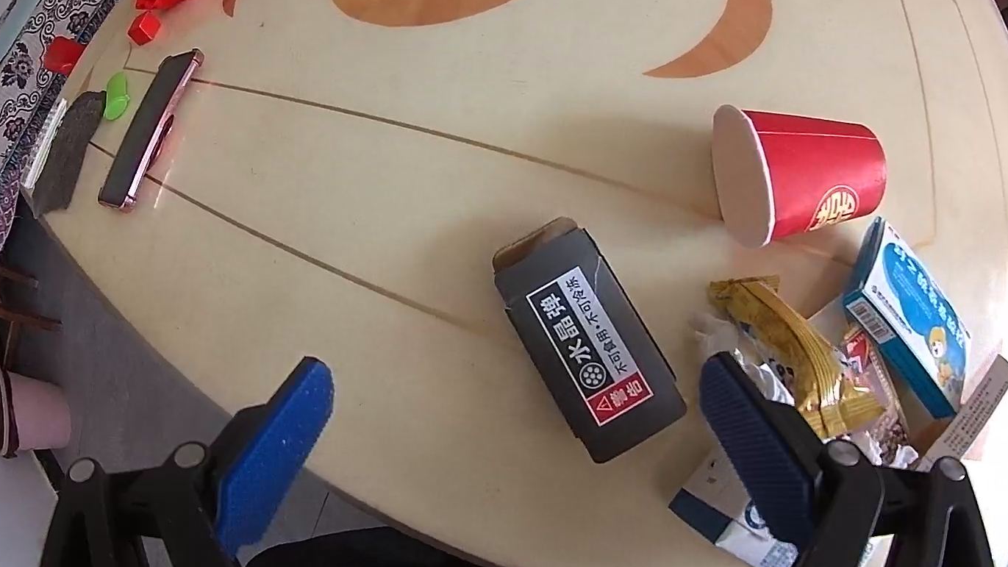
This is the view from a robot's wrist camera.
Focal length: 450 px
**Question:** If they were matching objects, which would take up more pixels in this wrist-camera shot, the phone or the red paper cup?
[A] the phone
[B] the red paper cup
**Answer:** B

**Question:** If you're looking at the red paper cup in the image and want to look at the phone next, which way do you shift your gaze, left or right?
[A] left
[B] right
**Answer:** A

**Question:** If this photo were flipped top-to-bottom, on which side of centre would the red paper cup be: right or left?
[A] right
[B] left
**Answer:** A

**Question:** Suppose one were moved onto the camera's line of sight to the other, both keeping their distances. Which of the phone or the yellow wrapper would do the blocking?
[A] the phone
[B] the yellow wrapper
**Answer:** B

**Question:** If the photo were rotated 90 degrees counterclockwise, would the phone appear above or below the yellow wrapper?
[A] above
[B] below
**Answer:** B

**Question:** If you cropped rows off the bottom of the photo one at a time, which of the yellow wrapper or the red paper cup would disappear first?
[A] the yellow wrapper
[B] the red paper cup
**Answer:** A

